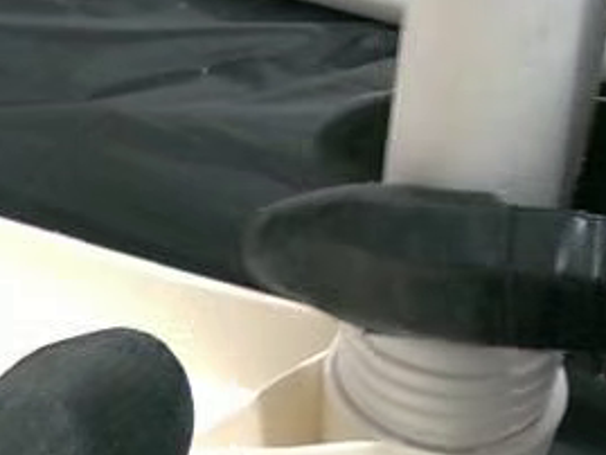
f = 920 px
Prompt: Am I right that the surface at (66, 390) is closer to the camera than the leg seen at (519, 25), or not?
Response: yes

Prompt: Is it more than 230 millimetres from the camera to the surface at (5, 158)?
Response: yes

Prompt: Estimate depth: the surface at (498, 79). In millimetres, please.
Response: 150 millimetres, roughly.

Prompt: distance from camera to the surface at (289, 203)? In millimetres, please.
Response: I'd say 170 millimetres.

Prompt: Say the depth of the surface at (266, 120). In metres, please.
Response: About 0.369 metres from the camera.

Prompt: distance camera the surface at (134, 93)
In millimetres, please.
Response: Depth: 397 millimetres.

